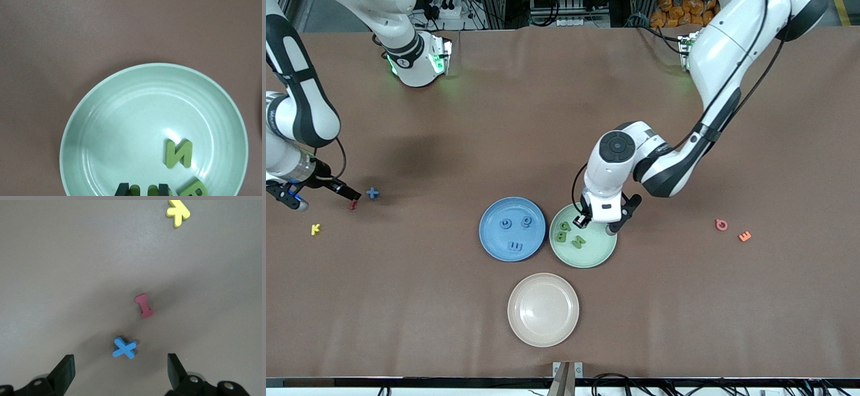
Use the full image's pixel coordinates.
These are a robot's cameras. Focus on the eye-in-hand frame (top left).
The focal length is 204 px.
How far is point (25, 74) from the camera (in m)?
0.202
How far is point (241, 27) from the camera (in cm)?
23.3
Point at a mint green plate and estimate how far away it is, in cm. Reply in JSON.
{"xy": [91, 122], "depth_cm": 20.7}
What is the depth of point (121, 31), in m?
0.211
